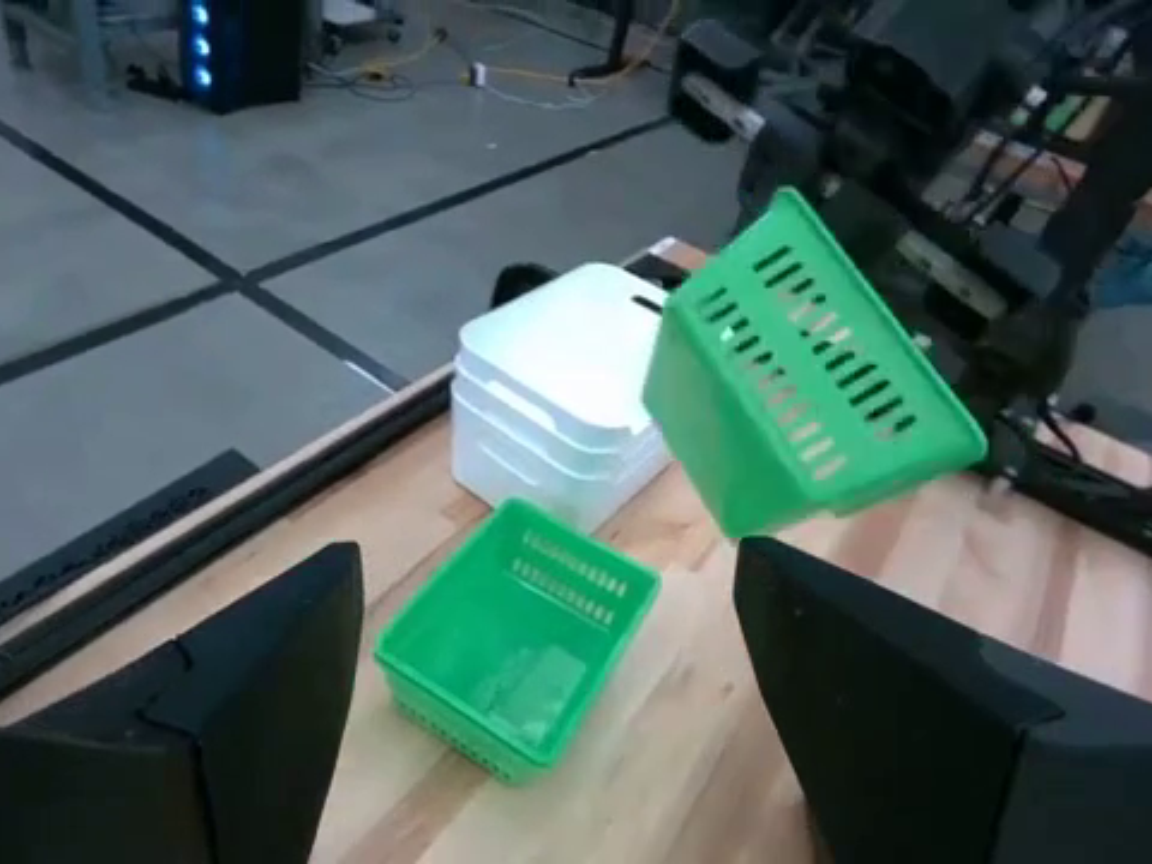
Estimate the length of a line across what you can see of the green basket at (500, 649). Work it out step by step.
Physical size ~ 14.7 cm
Edge pixels: (446, 739), (568, 529)
Apparent size = sqrt((568 - 446)**2 + (739 - 529)**2) = 243 px
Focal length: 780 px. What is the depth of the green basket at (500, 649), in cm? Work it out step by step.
Distance from the camera = focal length * physical size / apparent size = 780 * 14.7 / 243 = 47.2 cm
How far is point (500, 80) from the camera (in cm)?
412.0
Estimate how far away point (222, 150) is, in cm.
294.5
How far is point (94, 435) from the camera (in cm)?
173.3
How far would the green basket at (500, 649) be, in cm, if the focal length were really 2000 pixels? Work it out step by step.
Distance from the camera = focal length * physical size / apparent size = 2000 * 14.7 / 243 = 121.0 cm
